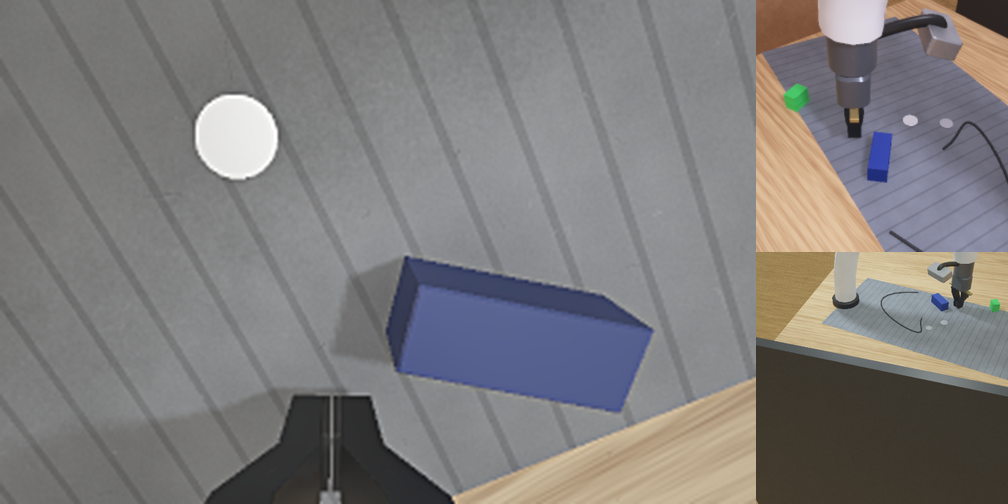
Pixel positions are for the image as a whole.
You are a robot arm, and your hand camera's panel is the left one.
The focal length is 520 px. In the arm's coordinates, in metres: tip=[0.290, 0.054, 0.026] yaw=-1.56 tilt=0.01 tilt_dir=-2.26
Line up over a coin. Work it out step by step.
Coin: pixel (236, 136)
Spot straight below the gripper: (331, 404)
Error right in the picture ≈ -0.027 m
Error up in the picture ≈ 0.087 m
Picture right, in the arm's axes = (cos(yaw), sin(yaw)) = (cos(-1.56), sin(-1.56)) = (0.011, -1.000)
Picture up, in the arm's axes = (-sin(yaw), cos(yaw)) = (1.000, 0.011)
Move = error right × picture right + error up × picture up = -0.027 × (0.011, -1.000) + 0.087 × (1.000, 0.011) = (0.087, 0.028) m
Goal = tip + move = (0.290, 0.054) + (0.087, 0.028) = (0.377, 0.082) m
Length of the move = √(0.087² + 0.028²) = 0.091 m
Lined up before moving (within 0.02 m)? 0.091 ≥ 0.02, so no
